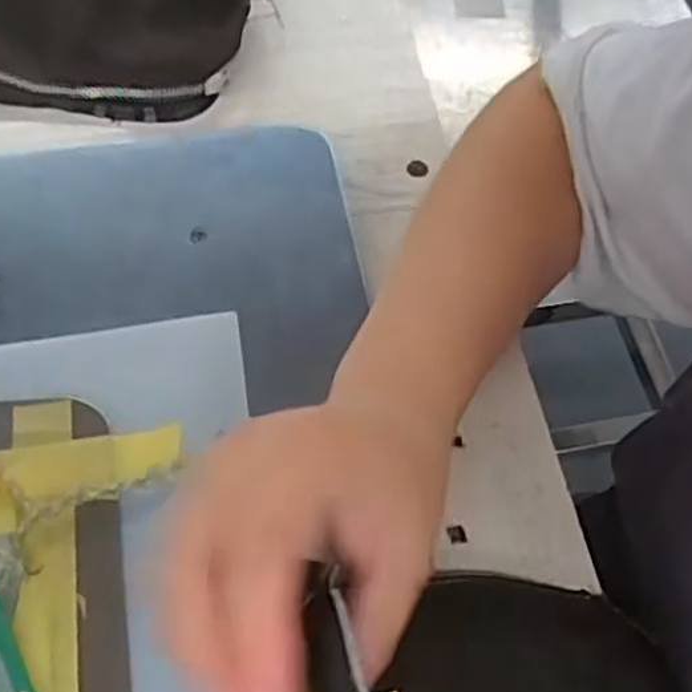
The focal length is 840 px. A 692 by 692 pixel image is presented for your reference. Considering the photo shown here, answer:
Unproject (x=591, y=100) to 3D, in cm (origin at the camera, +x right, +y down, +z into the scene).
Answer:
(10.0, -9.8, 34.9)

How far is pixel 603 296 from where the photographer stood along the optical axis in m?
0.402

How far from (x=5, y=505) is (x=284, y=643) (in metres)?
0.199

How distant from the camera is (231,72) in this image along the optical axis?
1.676 feet

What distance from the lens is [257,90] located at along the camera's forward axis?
19.98 inches

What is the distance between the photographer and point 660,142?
314mm

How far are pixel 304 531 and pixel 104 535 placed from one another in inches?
6.49

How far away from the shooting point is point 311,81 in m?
0.519

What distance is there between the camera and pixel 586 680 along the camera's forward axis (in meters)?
0.313

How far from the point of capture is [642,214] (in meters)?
0.326

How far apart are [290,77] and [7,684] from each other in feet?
1.202

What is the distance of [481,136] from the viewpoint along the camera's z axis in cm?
35.8

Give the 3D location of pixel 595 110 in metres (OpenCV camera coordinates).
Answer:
(0.101, -0.093, 0.346)

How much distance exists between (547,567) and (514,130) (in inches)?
7.33

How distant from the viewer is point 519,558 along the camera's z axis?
0.350 meters

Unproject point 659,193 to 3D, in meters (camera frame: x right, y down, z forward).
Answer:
(0.115, -0.055, 0.310)
